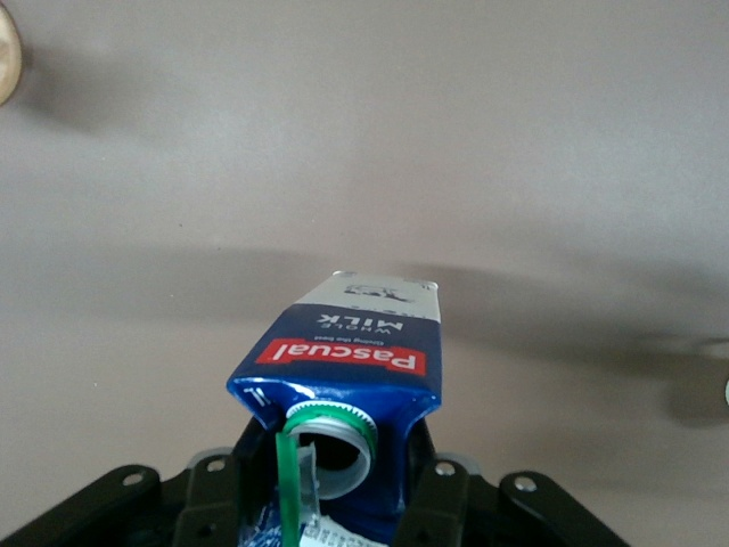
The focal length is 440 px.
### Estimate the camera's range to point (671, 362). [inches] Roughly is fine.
~20 inches

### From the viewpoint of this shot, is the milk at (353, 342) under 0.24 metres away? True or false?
True

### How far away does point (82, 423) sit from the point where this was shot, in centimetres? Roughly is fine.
~54 centimetres

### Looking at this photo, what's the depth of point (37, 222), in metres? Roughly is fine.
~0.49 metres

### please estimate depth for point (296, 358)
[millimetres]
~141 millimetres

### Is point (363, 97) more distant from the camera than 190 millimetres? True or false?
True

